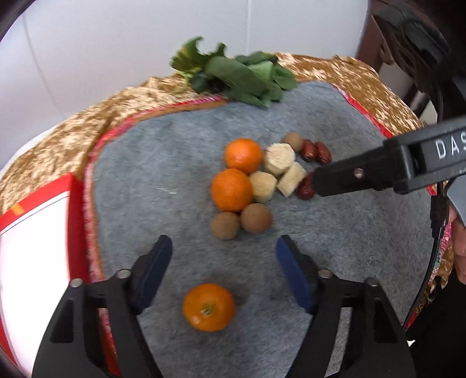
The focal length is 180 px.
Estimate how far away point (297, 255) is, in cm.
8.4
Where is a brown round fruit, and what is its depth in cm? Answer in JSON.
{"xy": [291, 138], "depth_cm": 16.5}
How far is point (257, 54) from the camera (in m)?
0.20
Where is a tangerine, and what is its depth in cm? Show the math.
Location: (243, 154)
Edges: (225, 148), (261, 161)
Size in the image = √((261 - 225)² + (161 - 148)²) = 38 px
Real size ≈ 3.5 cm
Depth = focal length × real size / size in the image = 180 × 3.5 / 38 = 16.6 cm
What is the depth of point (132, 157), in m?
0.17
